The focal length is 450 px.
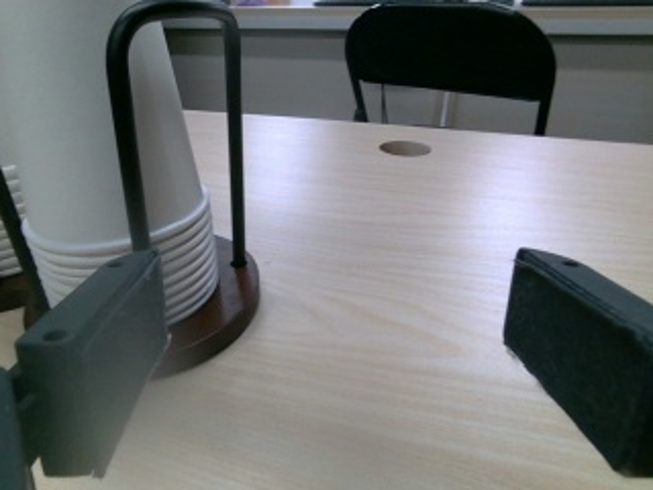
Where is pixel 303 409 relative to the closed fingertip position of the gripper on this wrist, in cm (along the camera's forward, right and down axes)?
(5.1, -1.0, 5.4)

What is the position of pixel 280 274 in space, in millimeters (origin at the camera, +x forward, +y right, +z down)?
(240, -25, 16)

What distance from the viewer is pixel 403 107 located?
1.54 metres

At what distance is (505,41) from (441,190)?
2.083 feet

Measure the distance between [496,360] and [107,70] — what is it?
17.8 centimetres

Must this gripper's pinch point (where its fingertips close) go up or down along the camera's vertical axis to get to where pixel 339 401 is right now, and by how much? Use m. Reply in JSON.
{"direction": "down", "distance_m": 0.052}

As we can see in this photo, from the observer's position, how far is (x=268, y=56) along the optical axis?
5.214 feet

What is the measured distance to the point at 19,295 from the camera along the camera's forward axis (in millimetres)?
206

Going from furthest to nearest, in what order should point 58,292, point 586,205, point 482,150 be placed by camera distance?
1. point 482,150
2. point 586,205
3. point 58,292

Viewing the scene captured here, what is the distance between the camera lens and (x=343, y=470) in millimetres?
143

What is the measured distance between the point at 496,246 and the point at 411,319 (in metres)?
0.09

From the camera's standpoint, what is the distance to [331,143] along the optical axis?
1.462 feet

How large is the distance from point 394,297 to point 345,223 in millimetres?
83

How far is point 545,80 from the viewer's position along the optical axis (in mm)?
849

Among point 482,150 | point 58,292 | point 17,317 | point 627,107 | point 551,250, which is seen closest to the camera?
point 58,292

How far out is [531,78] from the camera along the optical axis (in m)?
0.86

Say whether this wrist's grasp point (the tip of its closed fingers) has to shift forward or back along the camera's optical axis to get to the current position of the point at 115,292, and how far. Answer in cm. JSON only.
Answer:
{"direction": "back", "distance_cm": 3.7}

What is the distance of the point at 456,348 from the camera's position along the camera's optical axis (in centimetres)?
19.5

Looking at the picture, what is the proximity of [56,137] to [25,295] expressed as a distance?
10.8 centimetres

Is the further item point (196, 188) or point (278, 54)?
point (278, 54)

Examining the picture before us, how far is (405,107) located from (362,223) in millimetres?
1349

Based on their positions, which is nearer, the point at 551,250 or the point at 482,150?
the point at 551,250

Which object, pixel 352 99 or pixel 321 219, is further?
pixel 352 99

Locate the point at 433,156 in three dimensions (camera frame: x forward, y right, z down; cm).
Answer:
(41.5, 9.8, -8.2)

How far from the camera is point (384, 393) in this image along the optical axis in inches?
6.76

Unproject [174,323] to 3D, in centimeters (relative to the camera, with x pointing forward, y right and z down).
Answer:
(18.3, -6.4, 3.3)

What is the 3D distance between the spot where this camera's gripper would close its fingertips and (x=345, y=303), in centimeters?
11.0
